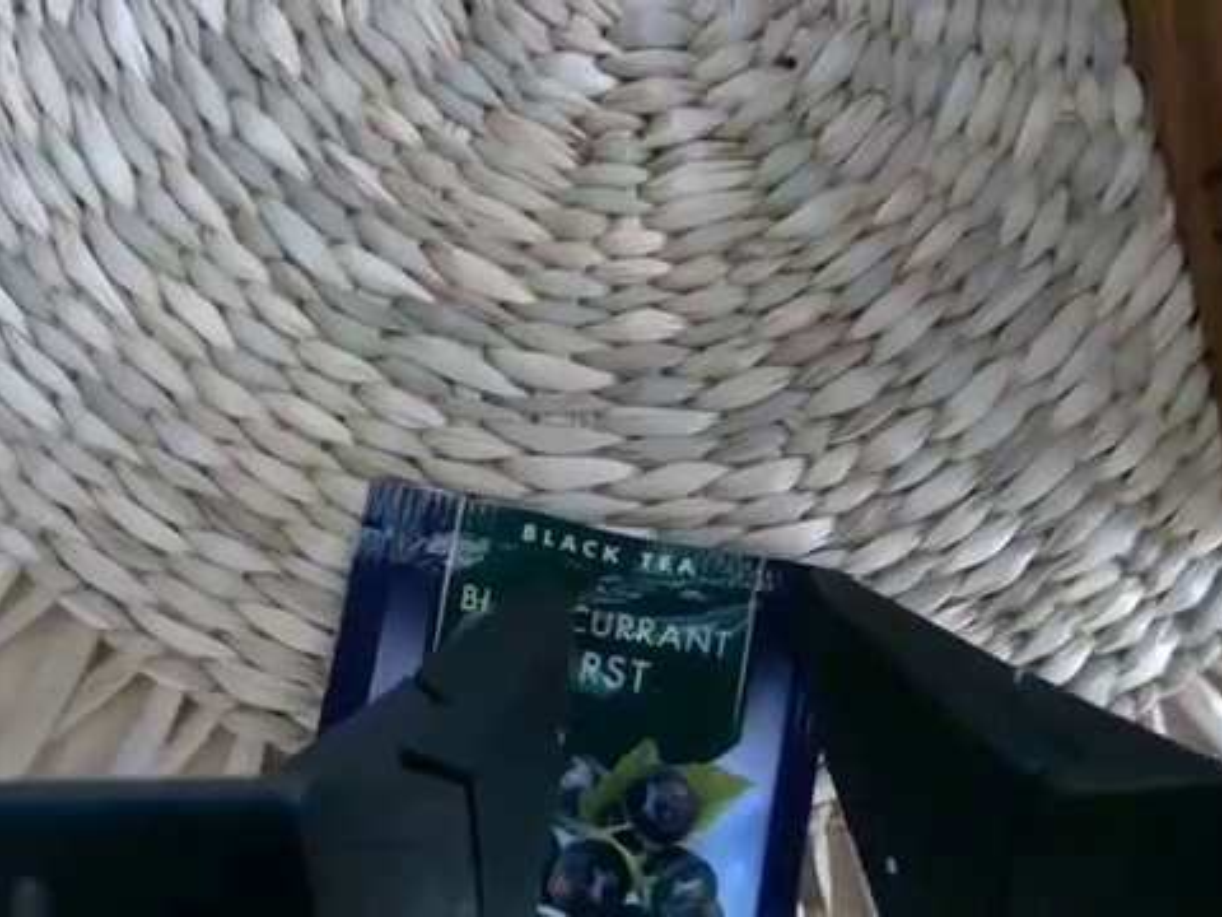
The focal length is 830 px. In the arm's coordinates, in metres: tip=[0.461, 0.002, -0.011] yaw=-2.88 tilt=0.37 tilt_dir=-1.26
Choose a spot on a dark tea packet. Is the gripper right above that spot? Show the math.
Dark tea packet: at (645, 648)
Spot straight below the gripper: (705, 601)
Gap right in the picture: about -0.008 m
Gap up in the picture: about -0.004 m
Picture right, in the arm's axes = (cos(yaw), sin(yaw)) = (cos(-2.88), sin(-2.88)) = (-0.966, -0.259)
Picture up, in the arm's axes = (-sin(yaw), cos(yaw)) = (0.259, -0.966)
Move = gap right * picture right + gap up * picture up = -0.008 * (-0.966, -0.259) + (-0.004) * (0.259, -0.966) = (0.007, 0.006) m
Goal = tip + move = (0.461, 0.002) + (0.007, 0.006) = (0.468, 0.008) m
Distance to move = sqrt(0.007^2 + 0.006^2) = 0.009 m
Lined up (within 0.02 m)? 0.009 < 0.02, so yes
